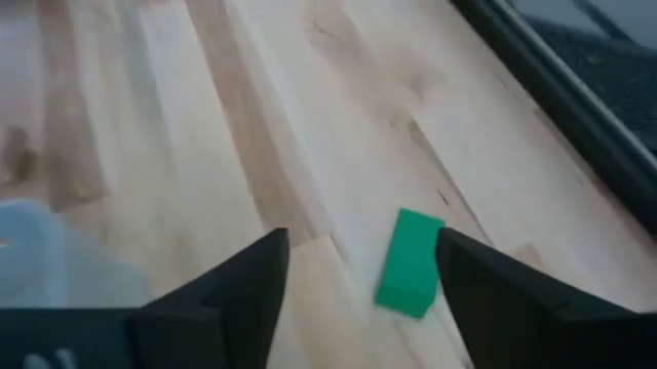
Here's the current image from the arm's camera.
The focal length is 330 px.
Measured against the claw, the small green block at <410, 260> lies right.
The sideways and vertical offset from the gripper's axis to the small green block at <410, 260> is 0.03 m right and 0.05 m down.
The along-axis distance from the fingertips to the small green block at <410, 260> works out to 0.07 m.
